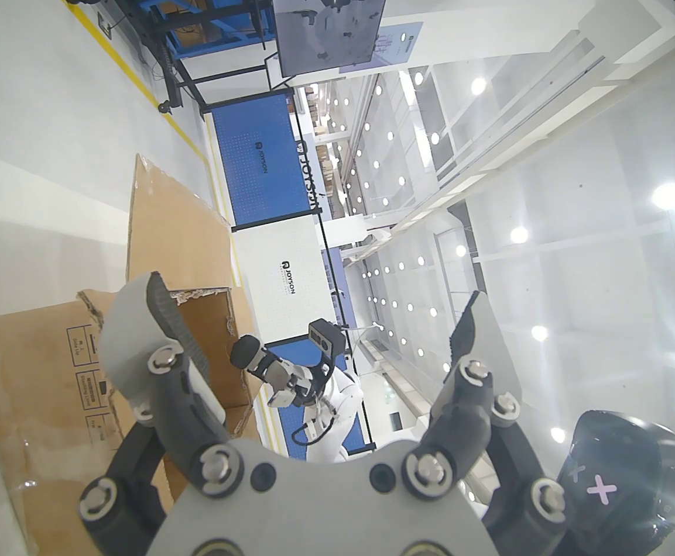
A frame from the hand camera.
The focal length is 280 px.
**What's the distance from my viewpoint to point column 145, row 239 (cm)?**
Approximately 22.7 centimetres.

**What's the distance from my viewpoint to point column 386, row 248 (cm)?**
Approximately 742.4 centimetres.

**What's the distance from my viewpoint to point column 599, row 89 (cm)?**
Approximately 370.6 centimetres.

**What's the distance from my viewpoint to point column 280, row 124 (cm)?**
Approximately 316.8 centimetres.

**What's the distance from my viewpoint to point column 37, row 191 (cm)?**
Approximately 31.1 centimetres.

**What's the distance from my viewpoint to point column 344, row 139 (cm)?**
Approximately 662.1 centimetres.

